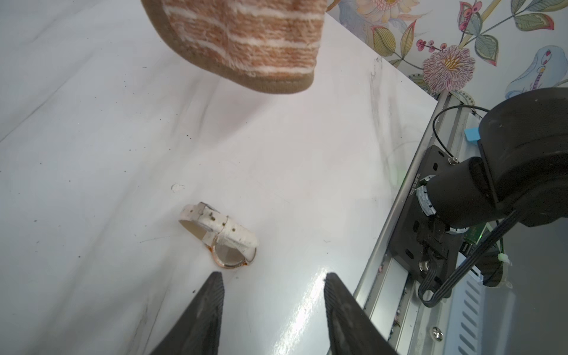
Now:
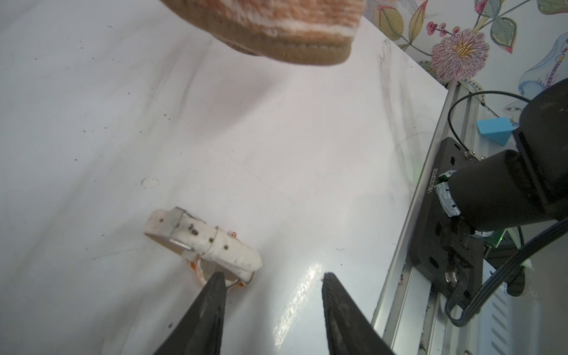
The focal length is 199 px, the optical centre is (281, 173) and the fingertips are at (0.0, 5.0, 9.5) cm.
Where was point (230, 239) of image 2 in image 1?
[236, 224]
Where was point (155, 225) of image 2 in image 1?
[187, 214]
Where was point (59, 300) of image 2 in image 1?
[119, 270]
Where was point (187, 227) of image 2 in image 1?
[208, 215]
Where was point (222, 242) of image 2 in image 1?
[231, 226]
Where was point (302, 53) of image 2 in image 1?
[273, 87]
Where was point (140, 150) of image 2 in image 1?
[170, 163]
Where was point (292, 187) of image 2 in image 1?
[286, 190]
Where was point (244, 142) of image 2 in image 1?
[248, 153]
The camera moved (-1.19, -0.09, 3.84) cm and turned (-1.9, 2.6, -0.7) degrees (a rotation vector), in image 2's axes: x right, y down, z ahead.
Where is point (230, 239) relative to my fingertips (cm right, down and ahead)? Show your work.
In image 1: (236, 224)
Lens distortion: small
Without the rotation = (236, 224) rotated by (1.9, -2.6, 0.7) degrees = (226, 217)
Disparity in y = 217 - 239 = -22 px
Pixels from centre = 217 - 173 = 44 px
Depth = (focal length · move down - pixels from centre · move ahead) / disparity = (199 · (-0.09) - 44 · 3.84) / (-22) = (-17.91 - 168.96) / (-22) = -186.87 / (-22) = 8.5 cm
Right of the camera ≈ -2.2 cm
Down from the camera ≈ 2.6 cm
Offset = (right, down, depth) - fingertips = (-2.2, 2.6, 8.5) - (0.0, 5.0, 9.5) = (-2.2, -2.4, -1.0) cm
Between the fingers? no
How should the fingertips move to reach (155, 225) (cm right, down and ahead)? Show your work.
In image 1: (187, 214)
Lens distortion: small
Without the rotation = (187, 214) rotated by (1.9, -2.6, 0.7) degrees = (176, 207)
Disparity in x = 176 - 155 = 21 px
Pixels from centre = 176 - 281 = -105 px
Depth = (focal length · move right - pixels from centre · move ahead) / disparity = (199 · (-1.19) - (-105) · 3.84) / 21 = (-236.81 - (-403.2)) / 21 = 166.39 / 21 = 7.9 cm
Right of the camera ≈ -5.0 cm
Down from the camera ≈ 1.9 cm
Offset = (right, down, depth) - fingertips = (-5.0, 1.9, 7.9) - (0.0, 5.0, 9.5) = (-5.0, -3.1, -1.6) cm
Between the fingers? no
